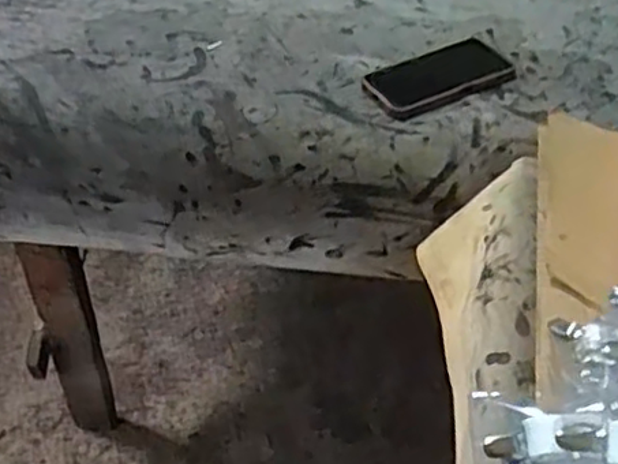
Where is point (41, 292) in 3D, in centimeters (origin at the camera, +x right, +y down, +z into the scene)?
(-41.0, 9.3, 121.6)

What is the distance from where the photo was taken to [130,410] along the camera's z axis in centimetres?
153.3

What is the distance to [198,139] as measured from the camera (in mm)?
859

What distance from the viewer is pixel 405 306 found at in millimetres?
1564

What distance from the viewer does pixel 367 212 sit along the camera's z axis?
872mm

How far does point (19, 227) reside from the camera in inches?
39.06

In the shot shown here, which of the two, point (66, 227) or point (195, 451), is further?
point (195, 451)

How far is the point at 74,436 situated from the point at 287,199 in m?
0.828

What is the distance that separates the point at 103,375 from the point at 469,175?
2.710ft

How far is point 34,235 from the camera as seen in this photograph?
40.14 inches

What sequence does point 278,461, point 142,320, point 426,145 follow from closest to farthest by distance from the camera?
point 426,145, point 278,461, point 142,320

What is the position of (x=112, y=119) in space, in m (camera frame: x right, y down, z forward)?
(-0.218, -0.125, 0.885)

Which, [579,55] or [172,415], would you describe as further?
[172,415]

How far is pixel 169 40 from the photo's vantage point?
97.0cm

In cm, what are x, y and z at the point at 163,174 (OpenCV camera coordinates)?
(-16.0, -6.3, 87.1)

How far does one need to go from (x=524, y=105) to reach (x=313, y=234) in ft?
0.896

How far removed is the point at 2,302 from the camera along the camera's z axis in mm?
1710

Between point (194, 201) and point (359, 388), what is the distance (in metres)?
0.709

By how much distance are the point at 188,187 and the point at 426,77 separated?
29.4 cm

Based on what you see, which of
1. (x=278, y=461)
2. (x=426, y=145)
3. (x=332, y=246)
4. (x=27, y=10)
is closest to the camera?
(x=426, y=145)

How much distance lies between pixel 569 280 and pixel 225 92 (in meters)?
0.431

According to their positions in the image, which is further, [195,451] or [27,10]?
[195,451]

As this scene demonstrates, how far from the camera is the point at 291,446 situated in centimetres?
145.4
